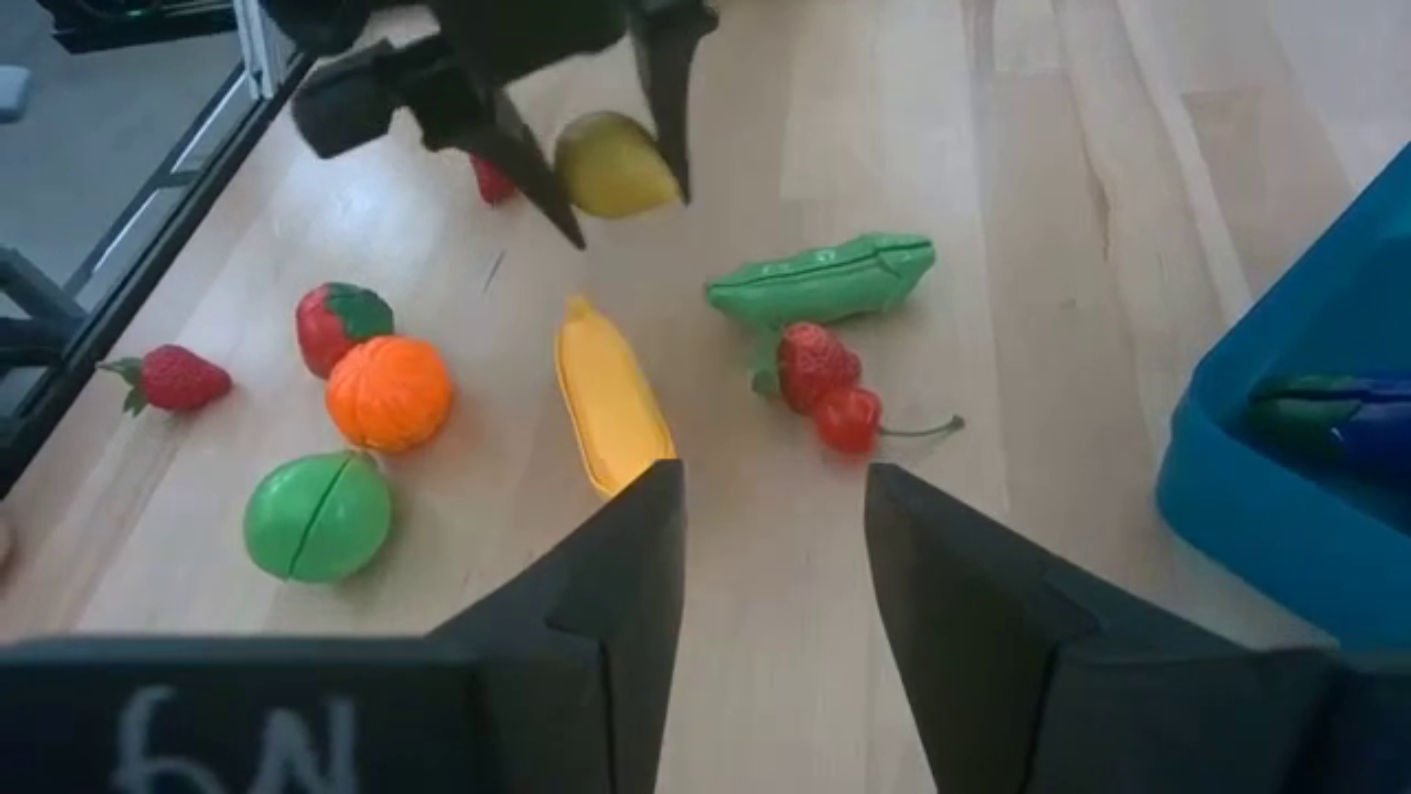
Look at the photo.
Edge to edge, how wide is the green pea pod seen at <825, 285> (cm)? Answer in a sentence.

Width-wise, the green pea pod seen at <825, 285> comes in at 2.9 cm.

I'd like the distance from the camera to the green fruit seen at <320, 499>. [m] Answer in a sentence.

In camera coordinates, the green fruit seen at <320, 499> has a depth of 0.261 m.

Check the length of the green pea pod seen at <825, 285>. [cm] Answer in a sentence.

The physical length of the green pea pod seen at <825, 285> comes to roughly 9.1 cm.

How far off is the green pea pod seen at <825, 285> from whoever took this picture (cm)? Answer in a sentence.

The green pea pod seen at <825, 285> appears at a camera distance of 29.0 cm.

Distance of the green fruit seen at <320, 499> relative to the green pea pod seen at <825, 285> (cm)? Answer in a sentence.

The Euclidean distance from the green pea pod seen at <825, 285> to the green fruit seen at <320, 499> measures 20.8 cm.

